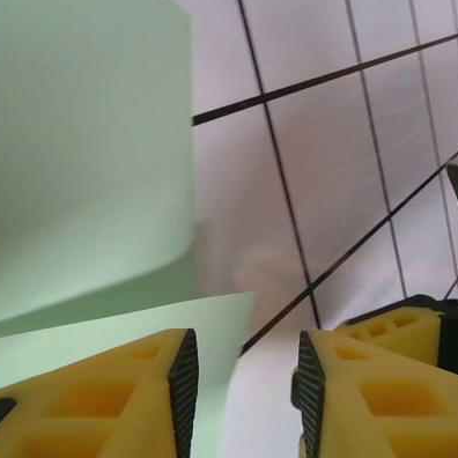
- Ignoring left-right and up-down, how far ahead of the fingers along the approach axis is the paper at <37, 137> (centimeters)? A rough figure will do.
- 6 centimeters.
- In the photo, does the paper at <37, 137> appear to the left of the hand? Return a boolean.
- True
